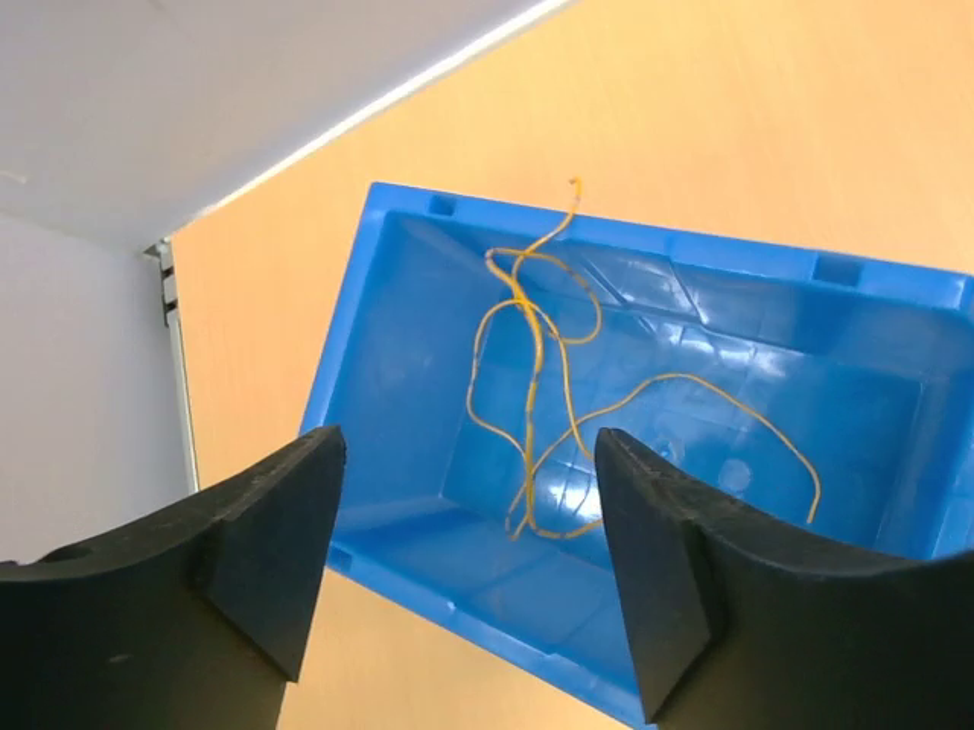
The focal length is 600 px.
[request] Relative to my gripper, is the blue bin located at (849, 350) on the left or the right?
[reply] Right.
[request] What is the depth gap between the gripper fingertips and the blue bin located at (849, 350), along the approach direction only in cm?
[reply] 7.3 cm.
